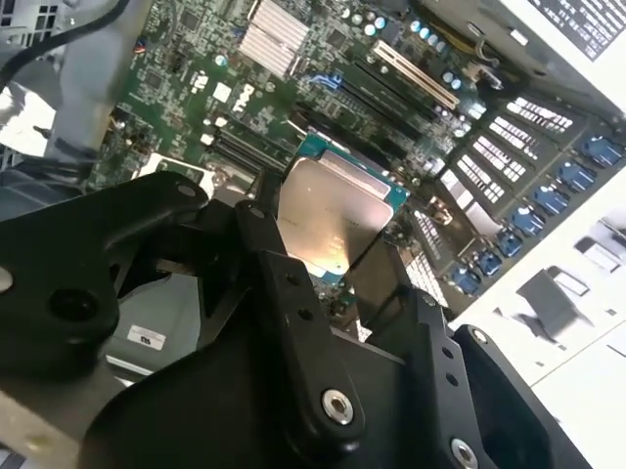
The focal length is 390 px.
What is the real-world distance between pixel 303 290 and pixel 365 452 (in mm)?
34

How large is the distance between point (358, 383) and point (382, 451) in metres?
0.01

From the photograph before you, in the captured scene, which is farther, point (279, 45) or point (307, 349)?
point (279, 45)

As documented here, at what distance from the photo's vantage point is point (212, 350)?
72mm

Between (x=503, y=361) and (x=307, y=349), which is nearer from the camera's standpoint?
(x=307, y=349)

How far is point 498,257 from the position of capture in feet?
0.93

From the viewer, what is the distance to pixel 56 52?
32.9 cm

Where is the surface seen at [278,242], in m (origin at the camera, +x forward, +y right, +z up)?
(0.102, -0.009, -0.002)

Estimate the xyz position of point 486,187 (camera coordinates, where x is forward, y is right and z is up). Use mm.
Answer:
(306, 138, 37)

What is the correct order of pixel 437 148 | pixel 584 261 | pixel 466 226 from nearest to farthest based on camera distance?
1. pixel 466 226
2. pixel 437 148
3. pixel 584 261

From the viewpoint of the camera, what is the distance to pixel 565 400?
1.996 ft

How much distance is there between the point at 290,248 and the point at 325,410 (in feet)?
0.31

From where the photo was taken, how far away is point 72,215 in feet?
0.26

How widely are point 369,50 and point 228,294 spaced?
0.937ft

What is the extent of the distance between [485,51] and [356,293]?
23.3 centimetres

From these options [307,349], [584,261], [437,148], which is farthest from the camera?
[584,261]

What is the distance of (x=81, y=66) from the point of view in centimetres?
33.7

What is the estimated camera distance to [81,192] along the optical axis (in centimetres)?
40.2

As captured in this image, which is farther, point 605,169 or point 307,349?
point 605,169

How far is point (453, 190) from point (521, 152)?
0.07 m

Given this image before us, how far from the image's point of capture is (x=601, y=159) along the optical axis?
0.771ft

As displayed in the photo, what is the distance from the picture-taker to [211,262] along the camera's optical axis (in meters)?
0.11

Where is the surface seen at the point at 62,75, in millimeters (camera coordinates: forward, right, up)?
(341, -223, 141)
